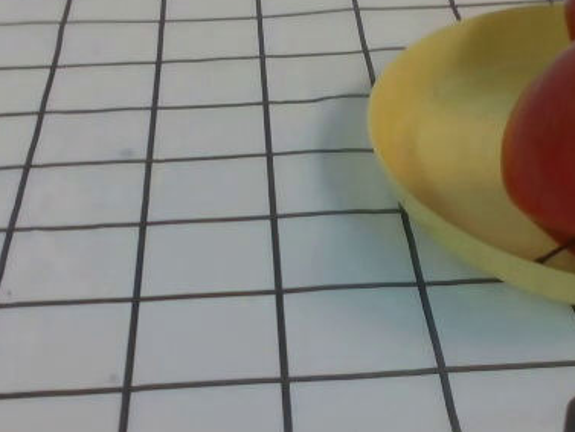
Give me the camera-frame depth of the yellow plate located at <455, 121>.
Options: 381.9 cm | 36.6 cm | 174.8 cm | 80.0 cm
36.6 cm
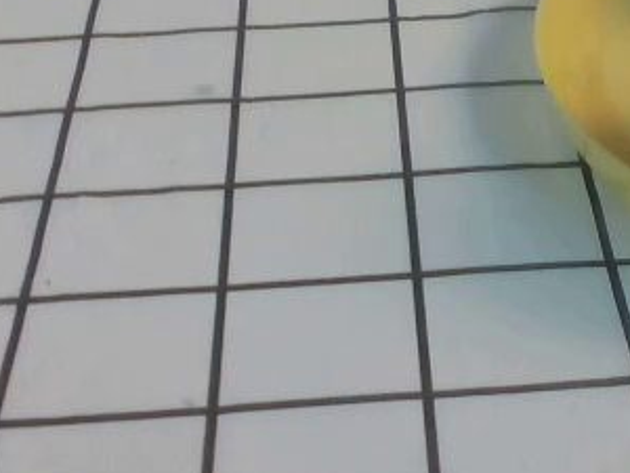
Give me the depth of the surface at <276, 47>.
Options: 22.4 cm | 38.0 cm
38.0 cm
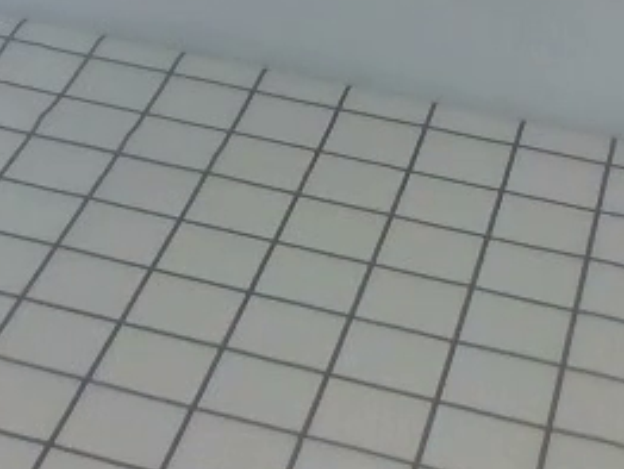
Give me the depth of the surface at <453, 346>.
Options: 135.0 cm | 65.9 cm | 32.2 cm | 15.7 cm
65.9 cm
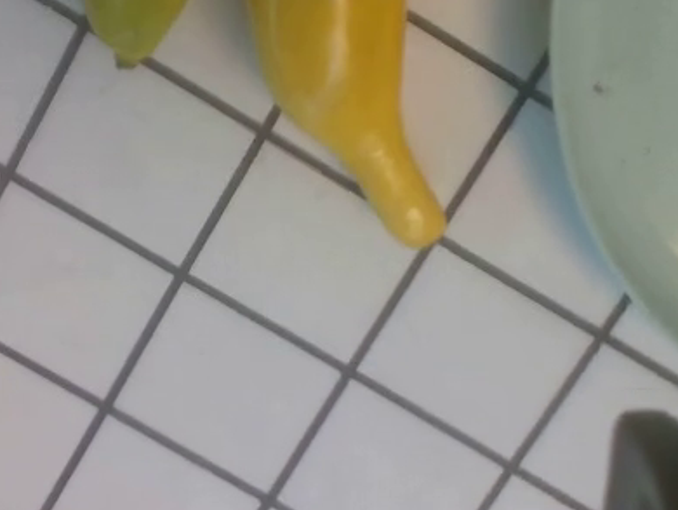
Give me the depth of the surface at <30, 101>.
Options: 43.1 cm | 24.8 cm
24.8 cm
